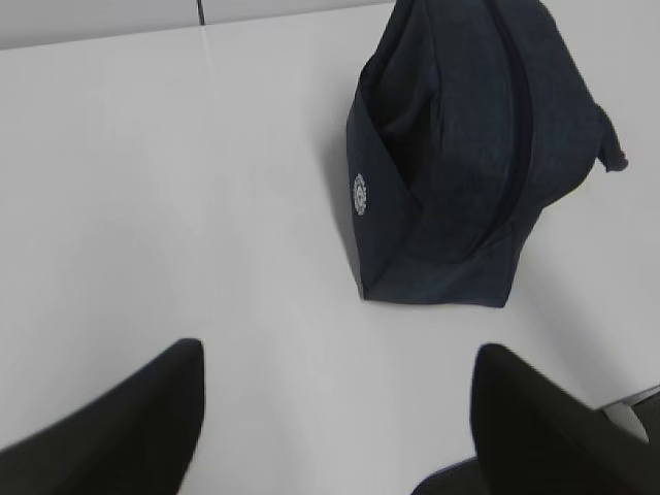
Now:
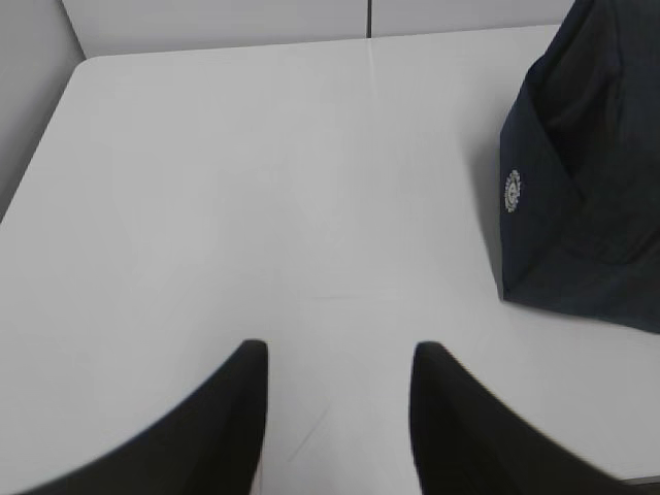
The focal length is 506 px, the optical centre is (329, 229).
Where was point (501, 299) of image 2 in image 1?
[362, 298]
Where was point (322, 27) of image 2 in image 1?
[148, 14]
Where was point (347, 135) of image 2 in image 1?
[191, 139]
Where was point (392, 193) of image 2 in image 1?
[246, 200]
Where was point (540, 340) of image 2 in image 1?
[400, 333]
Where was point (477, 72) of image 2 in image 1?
[318, 60]
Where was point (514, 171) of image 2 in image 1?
[359, 175]
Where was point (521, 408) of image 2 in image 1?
[388, 404]
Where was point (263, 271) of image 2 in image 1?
[113, 308]
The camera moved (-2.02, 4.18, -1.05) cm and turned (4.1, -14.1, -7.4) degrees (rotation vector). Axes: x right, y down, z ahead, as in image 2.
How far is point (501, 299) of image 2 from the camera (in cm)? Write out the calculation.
In image 1: (362, 298)
Lens distortion: small
With the camera's turn undone = (362, 298) rotated by (-4.1, 14.1, 7.4) degrees = (480, 352)
Disparity in y = 352 - 299 = 53 px
Pixels from centre = 352 - 229 = 123 px
Depth = (focal length * move down - pixels from centre * move ahead) / disparity = (506 * 4.18 - 123 * (-1.05)) / 53 = (2115.08 - (-129.15)) / 53 = 2244.23 / 53 = 42.3 cm
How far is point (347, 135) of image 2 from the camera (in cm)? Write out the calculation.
In image 1: (191, 139)
Lens distortion: small
With the camera's turn undone = (191, 139) rotated by (-4.1, 14.1, 7.4) degrees = (329, 170)
Disparity in y = 170 - 135 = 35 px
Pixels from centre = 170 - 229 = -59 px
Depth = (focal length * move down - pixels from centre * move ahead) / disparity = (506 * 4.18 - (-59) * (-1.05)) / 35 = (2115.08 - 61.95) / 35 = 2053.13 / 35 = 58.7 cm
